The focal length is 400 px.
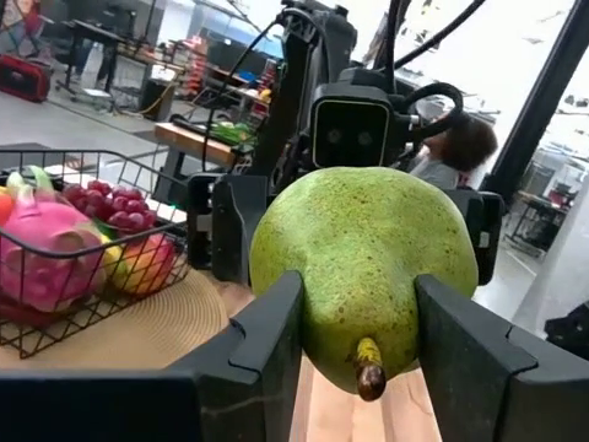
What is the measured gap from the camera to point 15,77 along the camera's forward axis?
4275 mm

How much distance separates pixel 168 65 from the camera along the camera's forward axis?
5.151 metres

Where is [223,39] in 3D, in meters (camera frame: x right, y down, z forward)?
(-0.877, -2.275, 5.088)

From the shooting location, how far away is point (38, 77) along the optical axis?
4290mm

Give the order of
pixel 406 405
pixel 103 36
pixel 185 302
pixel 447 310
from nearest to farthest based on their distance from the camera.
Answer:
pixel 447 310 → pixel 406 405 → pixel 185 302 → pixel 103 36

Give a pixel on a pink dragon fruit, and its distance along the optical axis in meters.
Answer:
(46, 280), 0.333 meters

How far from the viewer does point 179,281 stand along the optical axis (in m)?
0.558

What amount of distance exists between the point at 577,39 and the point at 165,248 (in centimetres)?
58.9

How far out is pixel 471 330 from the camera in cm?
6.9

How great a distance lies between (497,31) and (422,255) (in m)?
4.888

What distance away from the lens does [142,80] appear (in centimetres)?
524.7

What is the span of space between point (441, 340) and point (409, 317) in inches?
0.52

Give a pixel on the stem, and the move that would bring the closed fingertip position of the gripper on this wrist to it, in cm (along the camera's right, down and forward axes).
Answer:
[368, 371], offset (-0.3, 1.2, -2.5)

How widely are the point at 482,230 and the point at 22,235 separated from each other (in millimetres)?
348

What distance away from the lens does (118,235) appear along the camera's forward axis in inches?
17.90

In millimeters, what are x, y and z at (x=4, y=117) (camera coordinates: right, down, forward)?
(-2512, -901, 3656)

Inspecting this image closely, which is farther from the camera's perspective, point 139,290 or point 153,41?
point 153,41

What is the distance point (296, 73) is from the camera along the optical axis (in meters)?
0.495

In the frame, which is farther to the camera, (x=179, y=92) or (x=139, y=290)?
(x=179, y=92)
